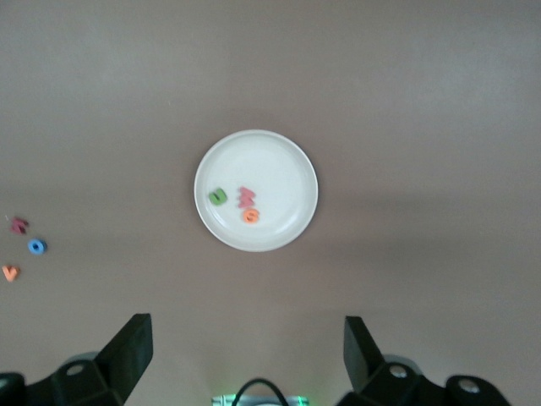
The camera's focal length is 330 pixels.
Estimate the distance between the camera and pixel (243, 292). Use centimetres. Estimated at 59.8 cm.
How far is pixel (267, 188) located from pixel (504, 248)? Use centimetres. About 44.4 cm, straight-line.
Does the camera see pixel (20, 305) at a greater distance than pixel (407, 52)? Answer yes or no. Yes
Is it pixel (149, 106) or pixel (504, 248) that's farther from the camera? Pixel (504, 248) is deeper.
So is pixel (311, 139) further from the camera than 71 cm, would you say? Answer yes or no. No
Compute the depth of pixel (267, 188) in camera coordinates. Use centimetres. Around 54.5 cm.
